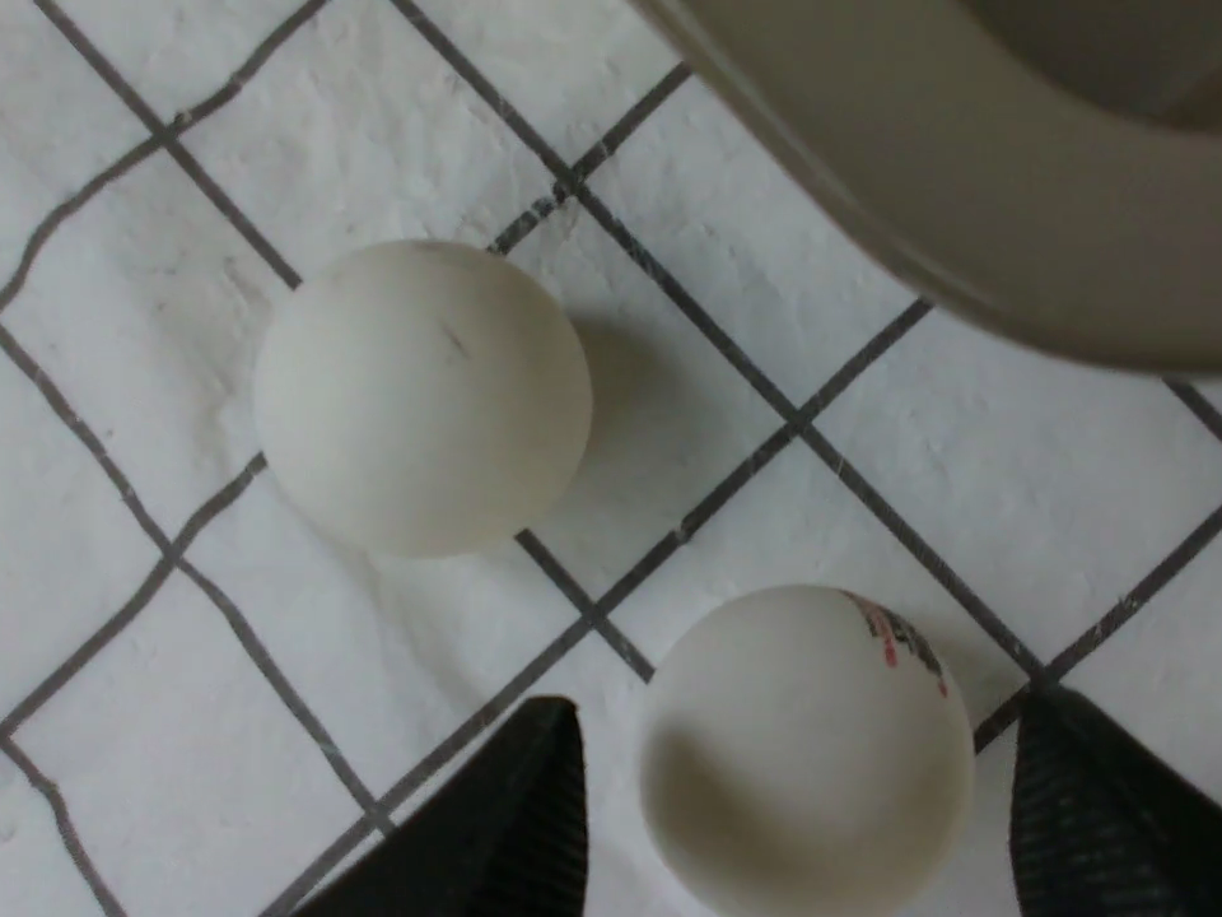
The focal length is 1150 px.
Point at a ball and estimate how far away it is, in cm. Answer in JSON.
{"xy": [423, 373], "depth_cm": 13.3}
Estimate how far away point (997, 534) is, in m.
0.164
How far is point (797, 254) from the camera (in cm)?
16.9
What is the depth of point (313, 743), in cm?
16.8
